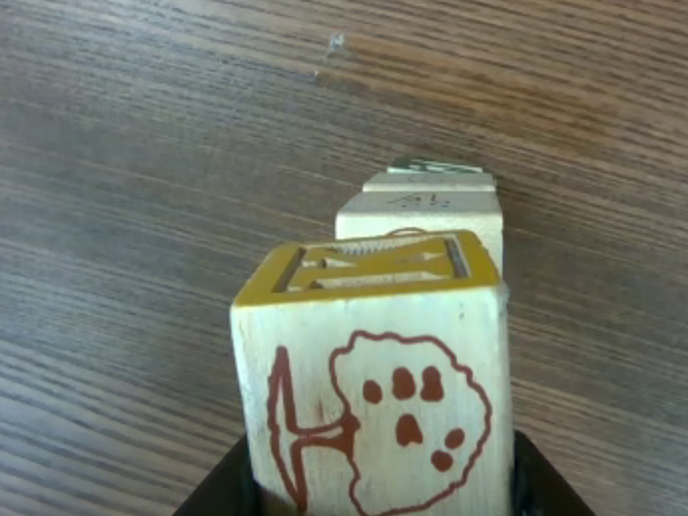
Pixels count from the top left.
Input: depth from camera for the tower at column 425, row 210
Report lengths in cm. Round it. Number only.
Output: 12
Input: With the tree cube at column 379, row 405 as zero, what's the depth of the surface at column 18, row 361? Report lengths in cm. Round it. Number only.
Output: 17
Input: Of the two, the surface at column 679, row 325 and the surface at column 258, row 513, which one is farther back?
Output: surface at column 679, row 325
Input: the depth at the surface at column 302, row 146? Report lengths in cm. Round it. Number only.
Output: 21
Input: How far from the camera would you say the surface at column 541, row 275 is? Report lengths in cm. Round it. Number only.
Output: 20
Input: camera to the surface at column 363, row 100 distance pls
Report lengths in cm. Round it. Number only.
Output: 20
